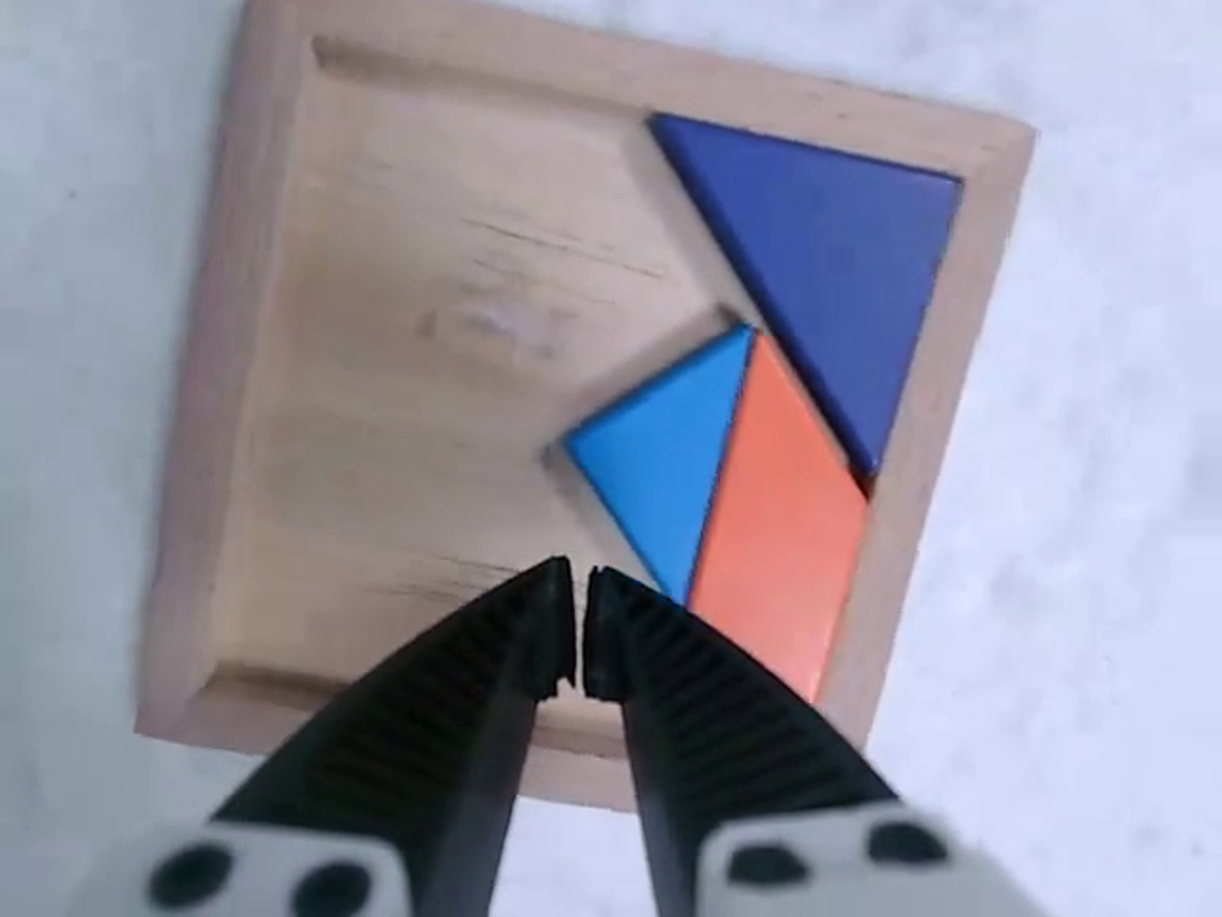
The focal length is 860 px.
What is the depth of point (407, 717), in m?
0.09
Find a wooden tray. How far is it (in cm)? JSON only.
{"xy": [440, 167], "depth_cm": 13.4}
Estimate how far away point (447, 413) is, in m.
0.14
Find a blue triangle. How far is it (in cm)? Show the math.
Position in the image: (652, 449)
Opposite edges: (577, 430), (718, 466)
Size in pixels = √((718 − 577)² + (466 − 430)²) = 146 px
Real size ≈ 2.3 cm
Distance from the camera = focal length × real size ÷ size in pixels = 860 × 2.3 ÷ 146 = 13.5 cm
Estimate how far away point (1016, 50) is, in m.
0.13
